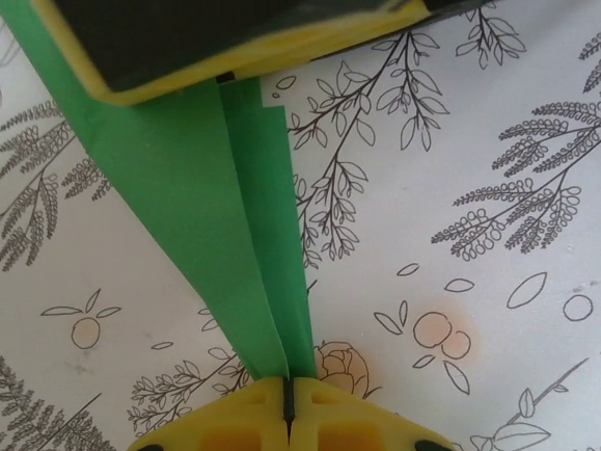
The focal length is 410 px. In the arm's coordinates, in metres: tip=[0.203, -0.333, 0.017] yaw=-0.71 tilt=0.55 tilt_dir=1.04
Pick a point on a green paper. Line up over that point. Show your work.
Green paper: at (161, 150)
Where the gripper would land: (291, 393)
Gap right in the picture ≈ -0.032 m
Gap up in the picture ≈ 0.062 m
Picture right, in the arm's axes = (cos(yaw), sin(yaw)) = (cos(-0.71), sin(-0.71)) = (0.758, -0.652)
Picture up, in the arm's axes = (-sin(yaw), cos(yaw)) = (0.652, 0.758)
Move = gap right · picture right + gap up · picture up = -0.032 · (0.758, -0.652) + 0.062 · (0.652, 0.758) = (0.016, 0.068) m
Target = tip + move = (0.203, -0.333) + (0.016, 0.068) = (0.219, -0.265) m
Length of the move = √(0.016² + 0.068²) = 0.070 m
Lined up to begin with (within 0.02 m)? 0.070 ≥ 0.02, so no
